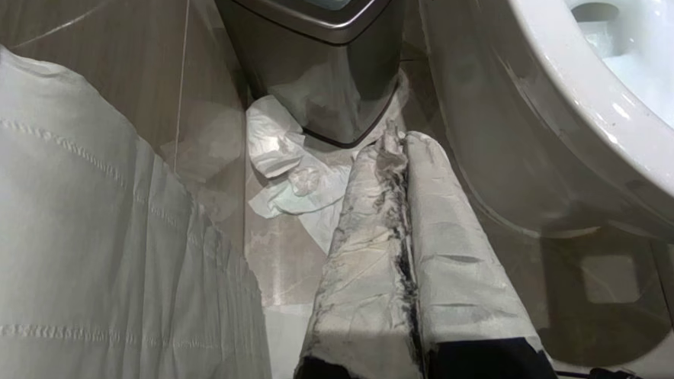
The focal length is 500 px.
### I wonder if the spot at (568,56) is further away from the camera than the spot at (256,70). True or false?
false

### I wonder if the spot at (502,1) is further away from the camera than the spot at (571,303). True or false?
false

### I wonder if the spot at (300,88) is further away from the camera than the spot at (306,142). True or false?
false

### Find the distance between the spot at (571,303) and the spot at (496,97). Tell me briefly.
I get 34.9 centimeters.

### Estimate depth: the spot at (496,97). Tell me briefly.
Close to 62.0 centimeters.

